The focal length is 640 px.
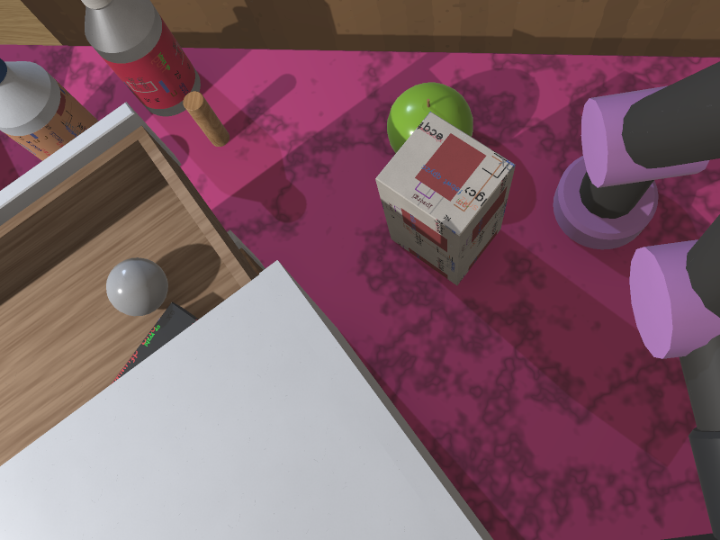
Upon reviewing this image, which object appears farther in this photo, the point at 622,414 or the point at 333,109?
the point at 333,109

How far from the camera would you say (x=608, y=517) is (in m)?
0.507

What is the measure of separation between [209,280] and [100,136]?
12.7cm

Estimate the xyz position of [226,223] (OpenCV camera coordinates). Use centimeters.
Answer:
(-13.1, -4.5, 62.3)

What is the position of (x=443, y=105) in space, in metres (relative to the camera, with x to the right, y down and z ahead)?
(0.072, -0.141, 0.549)

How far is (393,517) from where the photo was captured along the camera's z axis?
329 mm

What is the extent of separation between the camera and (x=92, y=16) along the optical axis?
54.4 cm

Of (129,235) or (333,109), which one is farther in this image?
(333,109)

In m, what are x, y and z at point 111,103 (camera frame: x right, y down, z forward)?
(-0.265, -0.178, 0.680)

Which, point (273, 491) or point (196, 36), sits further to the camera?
point (196, 36)

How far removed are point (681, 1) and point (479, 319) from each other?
1.309 ft

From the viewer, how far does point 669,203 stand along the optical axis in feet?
1.873

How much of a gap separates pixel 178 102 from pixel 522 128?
0.344 meters

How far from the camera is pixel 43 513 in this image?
1.161 feet

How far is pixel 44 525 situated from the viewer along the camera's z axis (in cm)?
35.2

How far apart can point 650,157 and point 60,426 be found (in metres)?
0.387

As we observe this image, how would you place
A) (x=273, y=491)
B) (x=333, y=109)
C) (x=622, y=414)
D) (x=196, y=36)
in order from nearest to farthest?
1. (x=273, y=491)
2. (x=622, y=414)
3. (x=333, y=109)
4. (x=196, y=36)

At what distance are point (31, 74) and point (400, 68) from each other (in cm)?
34.2

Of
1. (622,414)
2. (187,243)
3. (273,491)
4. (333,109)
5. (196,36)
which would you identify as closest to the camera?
(273,491)

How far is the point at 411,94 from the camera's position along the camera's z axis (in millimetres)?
559

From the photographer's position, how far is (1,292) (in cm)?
49.0

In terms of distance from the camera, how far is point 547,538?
0.509 meters

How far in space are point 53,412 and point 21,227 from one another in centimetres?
13.8
